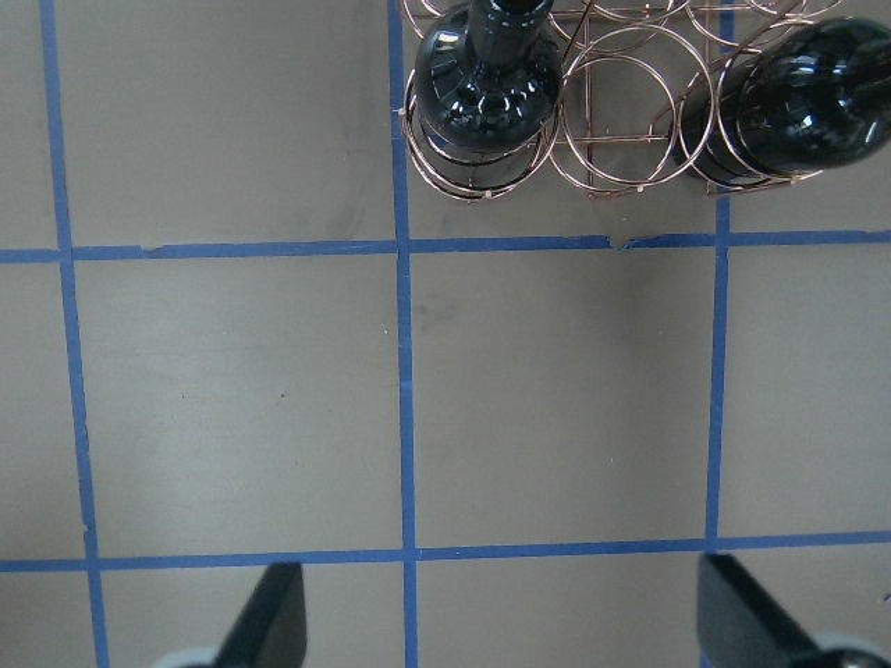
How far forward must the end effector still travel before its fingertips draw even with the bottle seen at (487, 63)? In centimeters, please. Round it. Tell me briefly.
Still 12 cm.
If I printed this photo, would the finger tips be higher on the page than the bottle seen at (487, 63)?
No.
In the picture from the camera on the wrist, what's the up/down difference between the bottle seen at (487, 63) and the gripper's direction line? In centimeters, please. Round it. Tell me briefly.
Looks like 16 cm up.
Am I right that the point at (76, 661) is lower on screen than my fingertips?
Yes.
